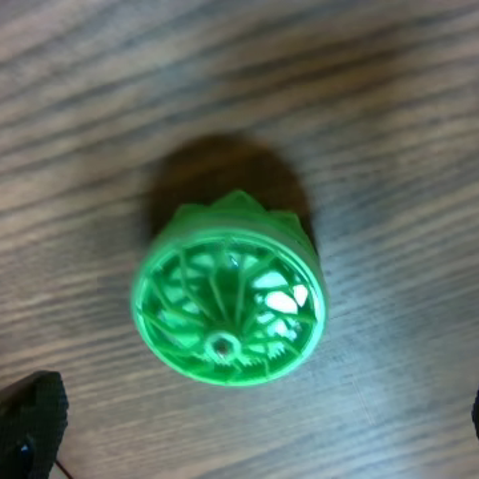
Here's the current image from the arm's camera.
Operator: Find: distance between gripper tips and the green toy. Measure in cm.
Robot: The green toy sits 2.6 cm from the gripper's fingertips.
